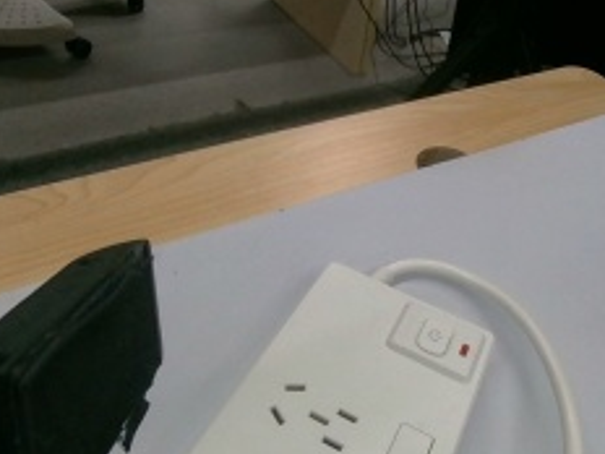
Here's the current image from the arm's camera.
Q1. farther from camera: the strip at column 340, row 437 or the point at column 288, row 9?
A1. point at column 288, row 9

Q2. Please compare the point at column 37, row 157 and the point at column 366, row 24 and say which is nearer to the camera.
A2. point at column 37, row 157

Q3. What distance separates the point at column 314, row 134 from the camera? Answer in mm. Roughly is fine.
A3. 428

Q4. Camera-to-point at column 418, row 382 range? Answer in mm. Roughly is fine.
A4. 229

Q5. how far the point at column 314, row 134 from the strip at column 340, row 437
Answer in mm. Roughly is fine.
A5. 263

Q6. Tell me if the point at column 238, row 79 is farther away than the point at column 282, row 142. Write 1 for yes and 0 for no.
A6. 1

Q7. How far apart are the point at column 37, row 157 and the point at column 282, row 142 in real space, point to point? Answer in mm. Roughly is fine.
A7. 1104

